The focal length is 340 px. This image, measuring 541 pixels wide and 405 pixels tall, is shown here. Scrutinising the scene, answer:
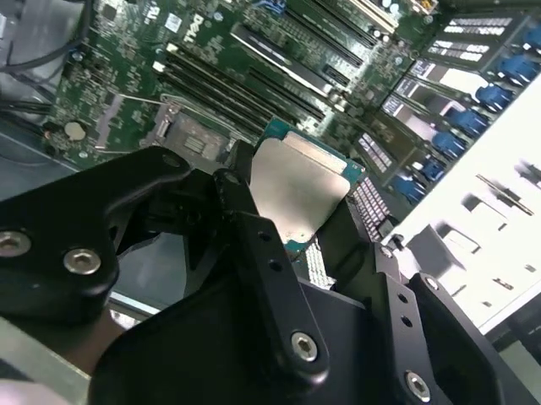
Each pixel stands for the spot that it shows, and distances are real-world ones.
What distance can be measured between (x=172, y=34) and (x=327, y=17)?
0.475 feet

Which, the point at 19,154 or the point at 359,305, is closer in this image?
the point at 359,305

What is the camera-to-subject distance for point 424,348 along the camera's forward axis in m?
0.08

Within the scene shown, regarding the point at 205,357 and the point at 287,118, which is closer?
the point at 205,357

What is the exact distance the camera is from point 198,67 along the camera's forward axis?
0.32 metres

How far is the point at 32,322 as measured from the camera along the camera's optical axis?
5.6 cm

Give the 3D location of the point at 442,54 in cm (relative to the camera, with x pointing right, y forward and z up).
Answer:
(14.8, 28.3, 12.5)

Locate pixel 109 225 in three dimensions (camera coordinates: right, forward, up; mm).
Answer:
(-38, 78, -6)

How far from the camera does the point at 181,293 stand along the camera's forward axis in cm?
31.0

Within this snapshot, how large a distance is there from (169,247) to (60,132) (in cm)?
16.9

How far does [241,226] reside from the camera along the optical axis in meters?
0.09

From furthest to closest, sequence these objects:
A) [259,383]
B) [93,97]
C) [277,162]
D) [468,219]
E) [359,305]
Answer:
1. [468,219]
2. [93,97]
3. [277,162]
4. [359,305]
5. [259,383]

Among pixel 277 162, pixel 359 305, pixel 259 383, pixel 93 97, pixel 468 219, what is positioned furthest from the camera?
pixel 468 219

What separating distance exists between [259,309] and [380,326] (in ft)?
0.11

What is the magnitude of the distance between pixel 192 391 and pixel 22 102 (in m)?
0.40

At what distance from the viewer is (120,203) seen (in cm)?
8.0

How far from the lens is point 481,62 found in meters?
0.23

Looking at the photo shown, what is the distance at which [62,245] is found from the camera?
0.06 m

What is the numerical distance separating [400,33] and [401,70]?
3.4 cm

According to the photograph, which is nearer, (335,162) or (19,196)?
(19,196)

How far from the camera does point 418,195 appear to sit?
0.815ft

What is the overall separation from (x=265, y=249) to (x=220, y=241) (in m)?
0.02

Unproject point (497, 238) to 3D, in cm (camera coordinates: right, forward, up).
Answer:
(30.5, 44.2, -5.0)
